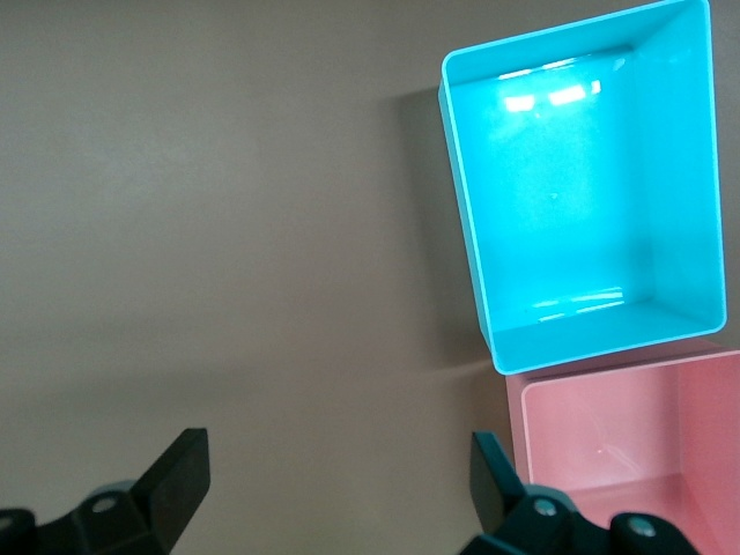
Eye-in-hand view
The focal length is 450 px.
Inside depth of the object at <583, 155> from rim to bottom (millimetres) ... 99 millimeters
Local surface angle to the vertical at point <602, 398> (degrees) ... 89°
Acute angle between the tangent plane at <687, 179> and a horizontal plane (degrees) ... 89°
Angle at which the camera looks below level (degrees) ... 79°
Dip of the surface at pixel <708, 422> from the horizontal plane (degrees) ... 87°
